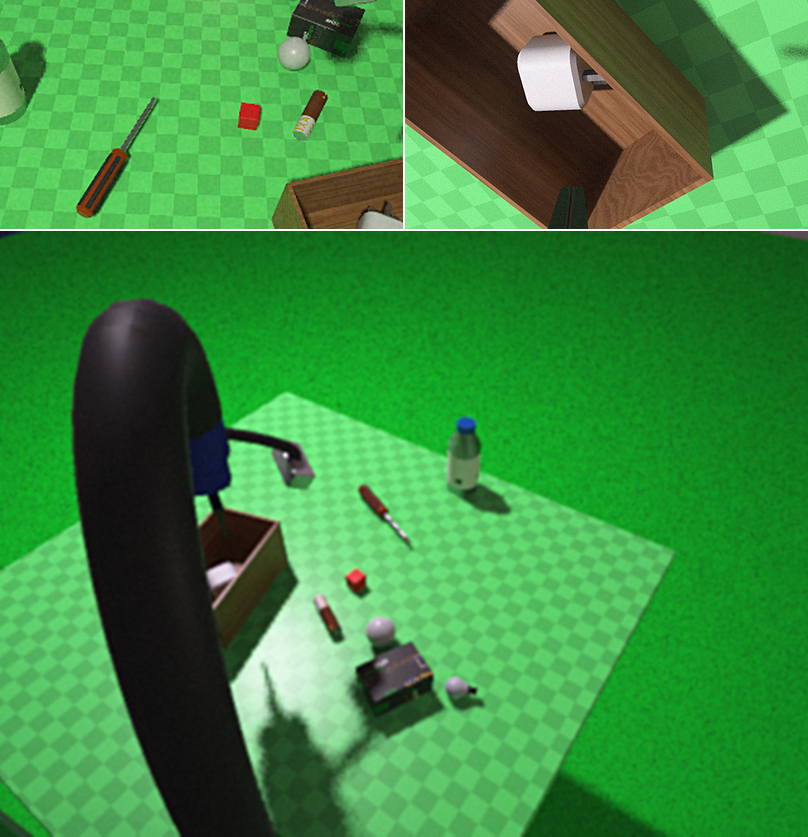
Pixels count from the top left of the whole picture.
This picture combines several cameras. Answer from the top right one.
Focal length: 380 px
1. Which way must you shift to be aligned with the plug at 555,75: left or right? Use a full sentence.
The plug at 555,75 is positioned to the gripper's left.
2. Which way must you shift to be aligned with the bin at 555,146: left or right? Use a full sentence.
The bin at 555,146 is positioned to the gripper's left.
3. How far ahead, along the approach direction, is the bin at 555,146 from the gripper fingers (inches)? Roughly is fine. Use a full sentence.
The remaining forward travel before the fingers are even with the bin at 555,146 is 5 inches.
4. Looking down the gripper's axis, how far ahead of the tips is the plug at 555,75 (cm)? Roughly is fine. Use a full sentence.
For the fingertips to be even with the plug at 555,75, the arm must advance 11 centimeters.
